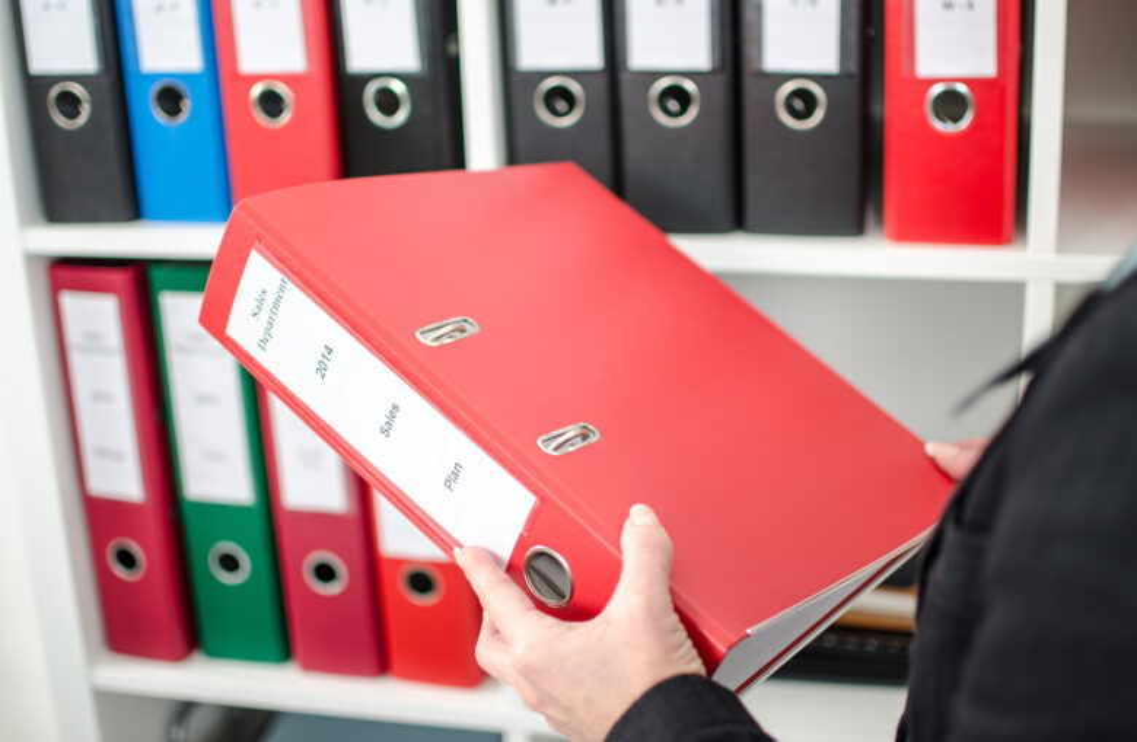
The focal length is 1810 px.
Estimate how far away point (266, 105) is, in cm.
125.7
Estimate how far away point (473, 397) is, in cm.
97.3
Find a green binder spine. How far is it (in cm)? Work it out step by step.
Location: (219, 478)
Endpoints: (178, 266), (254, 659)
Apparent span = √((254 - 178)² + (659 - 266)²) = 400 px
Physical span ≈ 29.8 cm
Distance = focal length × physical span / apparent span = 1810 × 29.8 / 400 = 134.8 cm
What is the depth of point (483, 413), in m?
0.968
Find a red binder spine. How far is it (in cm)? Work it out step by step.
Location: (123, 457)
Endpoints: (94, 267), (155, 658)
Apparent span = √((155 - 94)² + (658 - 267)²) = 396 px
Physical span ≈ 29.6 cm
Distance = focal length × physical span / apparent span = 1810 × 29.6 / 396 = 135.3 cm
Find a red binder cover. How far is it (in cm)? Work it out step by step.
Location: (569, 397)
Endpoints: (231, 228), (901, 554)
Apparent span = √((901 - 231)² + (554 - 228)²) = 745 px
Physical span ≈ 41.8 cm
Distance = focal length × physical span / apparent span = 1810 × 41.8 / 745 = 101.6 cm
